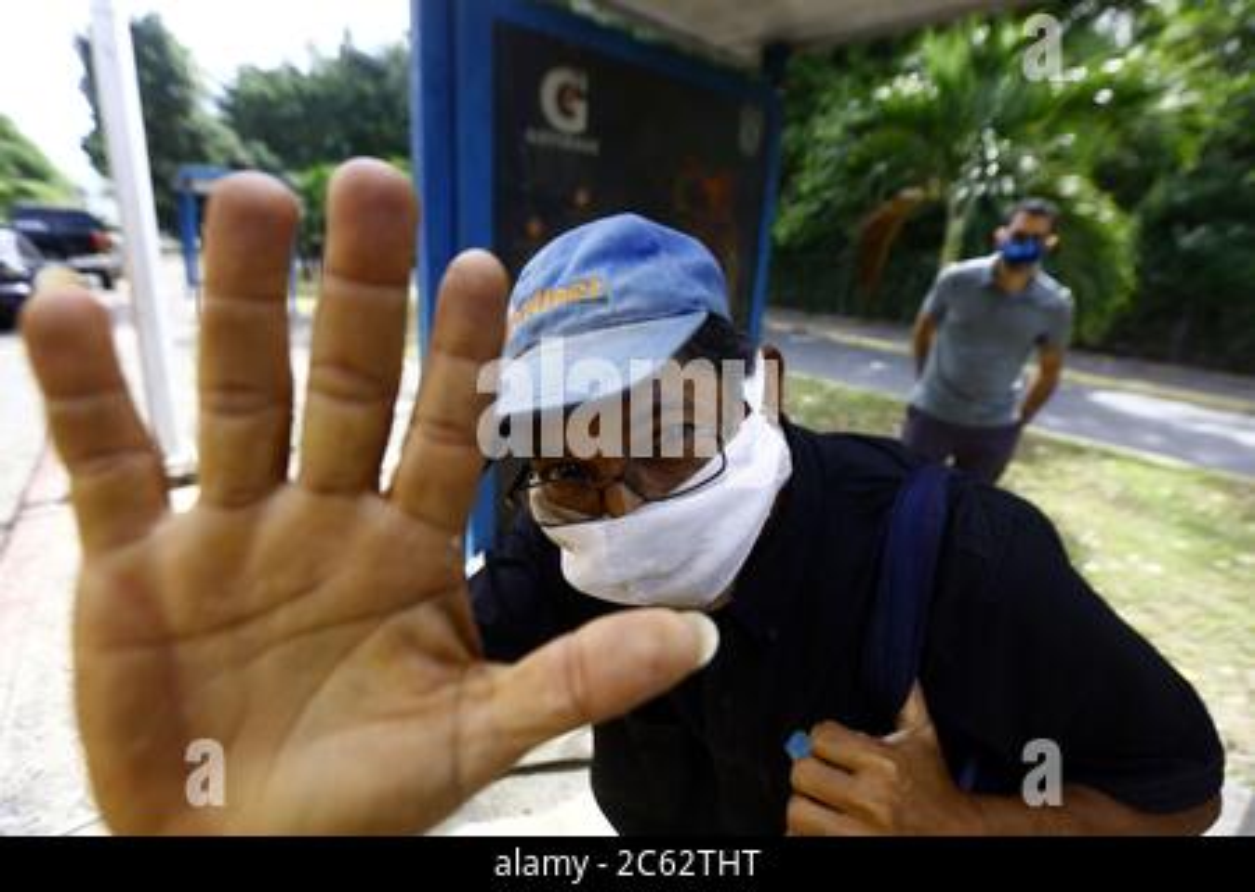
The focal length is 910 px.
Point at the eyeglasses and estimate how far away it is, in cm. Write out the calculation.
Pixel: (589, 489)
Edge pixels: (511, 503), (726, 461)
Apparent size = √((726 - 511)² + (503 - 461)²) = 219 px
True size ≈ 14.4 cm
Depth = focal length × true size / apparent size = 910 × 14.4 / 219 = 59.8 cm
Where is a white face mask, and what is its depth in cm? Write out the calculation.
Pixel: (681, 531)
Edge pixels: (584, 592), (790, 464)
Apparent size = √((790 - 584)² + (592 - 464)²) = 243 px
True size ≈ 16.1 cm
Depth = focal length × true size / apparent size = 910 × 16.1 / 243 = 60.3 cm
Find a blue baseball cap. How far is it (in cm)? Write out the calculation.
Pixel: (603, 313)
Edge pixels: (497, 397), (704, 246)
Apparent size = √((704 - 497)² + (397 - 246)²) = 256 px
True size ≈ 16.6 cm
Depth = focal length × true size / apparent size = 910 × 16.6 / 256 = 59.0 cm
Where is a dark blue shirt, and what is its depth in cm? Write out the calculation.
Pixel: (812, 659)
Edge pixels: (483, 642), (1197, 698)
Apparent size = √((1197 - 483)² + (698 - 642)²) = 716 px
True size ≈ 44.7 cm
Depth = focal length × true size / apparent size = 910 × 44.7 / 716 = 56.8 cm
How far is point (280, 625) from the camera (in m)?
0.469
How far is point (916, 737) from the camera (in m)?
0.540
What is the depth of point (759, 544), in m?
0.606
